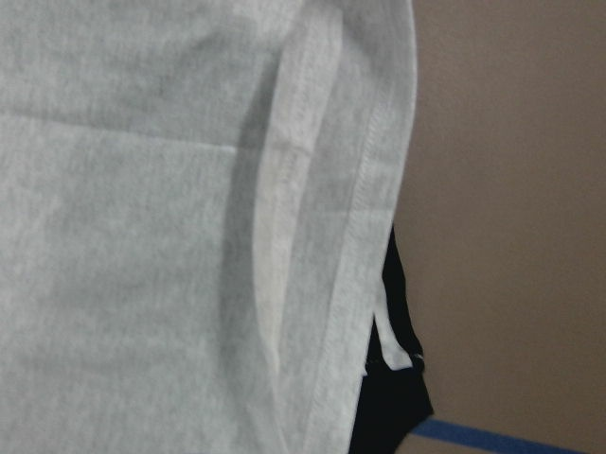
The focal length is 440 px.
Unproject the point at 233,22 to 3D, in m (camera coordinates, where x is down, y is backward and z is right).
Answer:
(-0.098, -0.210, -0.034)

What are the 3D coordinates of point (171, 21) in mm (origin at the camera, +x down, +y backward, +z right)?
(-100, -214, -65)

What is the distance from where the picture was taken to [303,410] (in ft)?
0.687

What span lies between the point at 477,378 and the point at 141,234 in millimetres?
187

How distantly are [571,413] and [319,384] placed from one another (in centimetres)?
14.0

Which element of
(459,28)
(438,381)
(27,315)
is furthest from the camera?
(459,28)

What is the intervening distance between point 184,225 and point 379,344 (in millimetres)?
113

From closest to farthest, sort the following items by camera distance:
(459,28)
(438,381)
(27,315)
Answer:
(27,315) → (438,381) → (459,28)

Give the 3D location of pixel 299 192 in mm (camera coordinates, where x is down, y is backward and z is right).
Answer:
(-16, -215, -2)

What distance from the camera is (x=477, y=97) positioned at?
0.244 meters

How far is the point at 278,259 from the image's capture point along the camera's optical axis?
0.214 meters

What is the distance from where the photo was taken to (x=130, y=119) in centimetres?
21.5

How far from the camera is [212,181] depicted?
214 mm

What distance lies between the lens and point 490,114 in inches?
9.60

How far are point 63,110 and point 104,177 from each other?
3.8cm

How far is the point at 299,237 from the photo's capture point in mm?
215

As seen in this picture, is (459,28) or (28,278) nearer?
(28,278)

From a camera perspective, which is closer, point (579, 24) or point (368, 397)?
point (368, 397)

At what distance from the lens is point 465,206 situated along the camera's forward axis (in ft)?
0.778

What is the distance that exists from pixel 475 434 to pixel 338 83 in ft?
0.631

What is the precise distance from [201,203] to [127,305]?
0.060 metres

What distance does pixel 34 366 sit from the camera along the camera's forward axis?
0.663ft

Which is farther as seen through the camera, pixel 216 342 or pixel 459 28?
pixel 459 28
